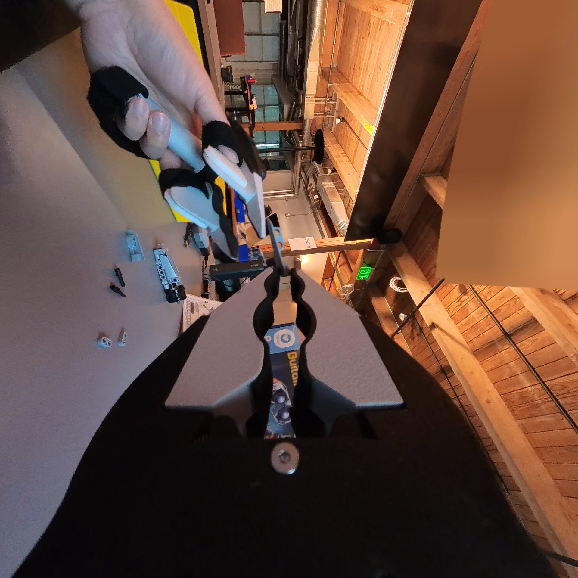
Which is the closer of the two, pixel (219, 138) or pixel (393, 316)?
Pixel (219, 138) sits closer.
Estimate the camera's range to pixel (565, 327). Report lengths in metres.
That's 1.98 metres.
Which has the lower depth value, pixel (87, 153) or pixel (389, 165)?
I'd say pixel (87, 153).
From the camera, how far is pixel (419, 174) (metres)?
3.23 metres, roughly.
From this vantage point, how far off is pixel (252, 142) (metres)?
Roughly 0.24 metres from the viewpoint.
